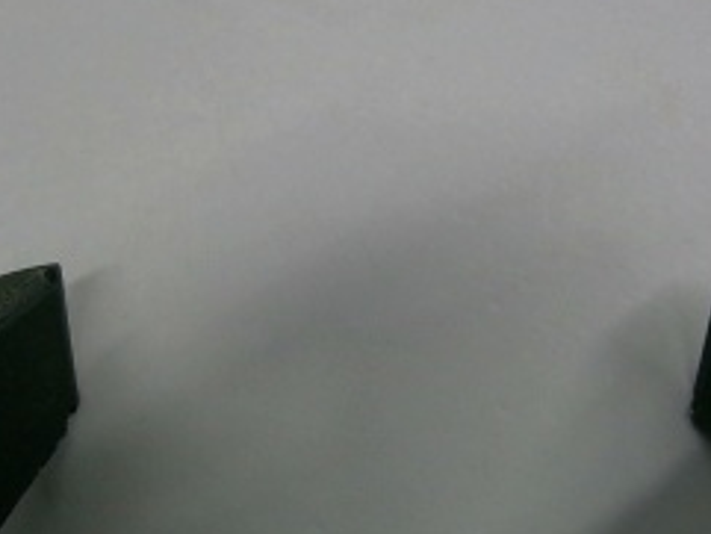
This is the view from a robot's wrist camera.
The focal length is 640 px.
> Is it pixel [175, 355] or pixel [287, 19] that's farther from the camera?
pixel [287, 19]
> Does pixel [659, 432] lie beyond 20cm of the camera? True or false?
false
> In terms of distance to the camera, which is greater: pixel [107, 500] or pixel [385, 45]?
pixel [385, 45]
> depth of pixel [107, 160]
11.7cm
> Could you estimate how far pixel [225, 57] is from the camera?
12.7cm
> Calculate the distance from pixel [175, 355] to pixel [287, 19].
7.4cm
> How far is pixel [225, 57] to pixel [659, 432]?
10.3cm
